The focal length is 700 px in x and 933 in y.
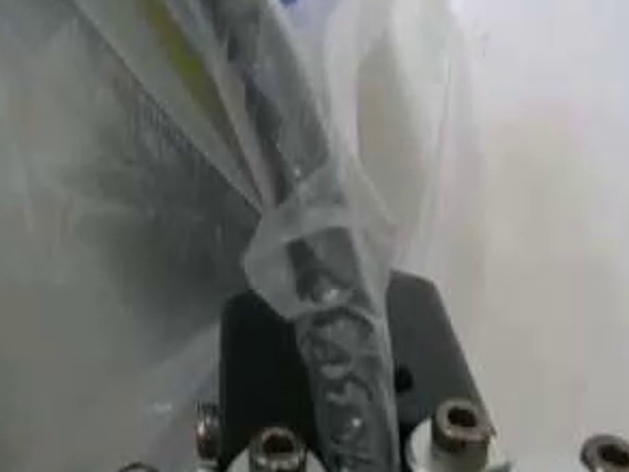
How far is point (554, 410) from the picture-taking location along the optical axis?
41.8cm

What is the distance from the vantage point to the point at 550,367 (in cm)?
41.3

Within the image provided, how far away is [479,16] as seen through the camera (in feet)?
1.258

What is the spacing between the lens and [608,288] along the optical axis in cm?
39.3

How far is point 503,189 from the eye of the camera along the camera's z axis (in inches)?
15.74

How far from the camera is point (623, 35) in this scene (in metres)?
0.364

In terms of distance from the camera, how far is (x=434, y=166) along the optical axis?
40.0 centimetres

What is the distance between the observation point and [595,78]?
1.221 ft
